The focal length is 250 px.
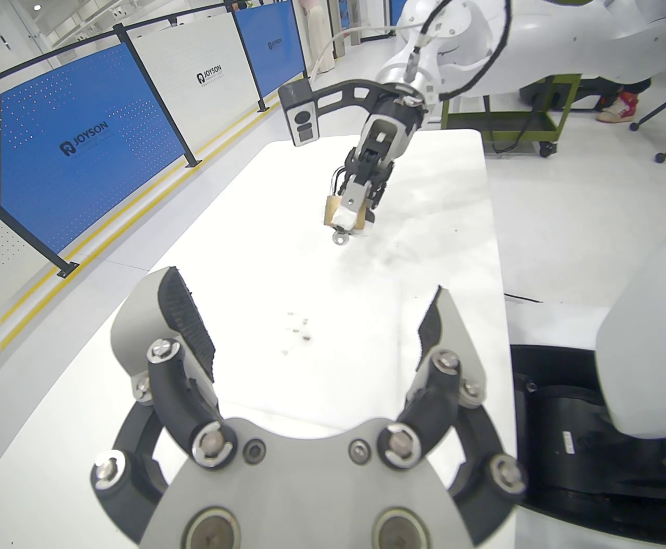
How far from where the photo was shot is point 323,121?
2.53 m

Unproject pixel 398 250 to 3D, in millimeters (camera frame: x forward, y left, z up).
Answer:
(385, -129, 41)

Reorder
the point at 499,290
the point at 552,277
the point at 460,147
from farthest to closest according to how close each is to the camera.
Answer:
1. the point at 552,277
2. the point at 460,147
3. the point at 499,290

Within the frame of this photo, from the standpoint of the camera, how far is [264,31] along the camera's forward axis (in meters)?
2.82

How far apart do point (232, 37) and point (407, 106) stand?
3375 millimetres

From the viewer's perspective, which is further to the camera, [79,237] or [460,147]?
[79,237]

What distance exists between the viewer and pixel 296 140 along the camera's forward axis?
29.2 cm

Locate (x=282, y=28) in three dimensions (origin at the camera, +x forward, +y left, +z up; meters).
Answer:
(3.079, 0.426, 3.270)

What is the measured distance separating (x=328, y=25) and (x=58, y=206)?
4262mm

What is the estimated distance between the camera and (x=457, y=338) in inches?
3.73

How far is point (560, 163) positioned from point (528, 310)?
143.7 cm

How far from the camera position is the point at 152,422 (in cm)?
7.3

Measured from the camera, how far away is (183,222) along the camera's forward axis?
176.7 centimetres

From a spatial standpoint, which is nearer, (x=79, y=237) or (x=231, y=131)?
(x=79, y=237)

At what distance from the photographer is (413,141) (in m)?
0.60

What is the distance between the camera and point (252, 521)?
46 millimetres

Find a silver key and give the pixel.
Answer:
(340, 240)

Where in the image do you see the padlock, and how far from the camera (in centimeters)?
(331, 210), 26.1 centimeters

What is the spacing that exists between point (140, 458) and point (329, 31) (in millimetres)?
5108
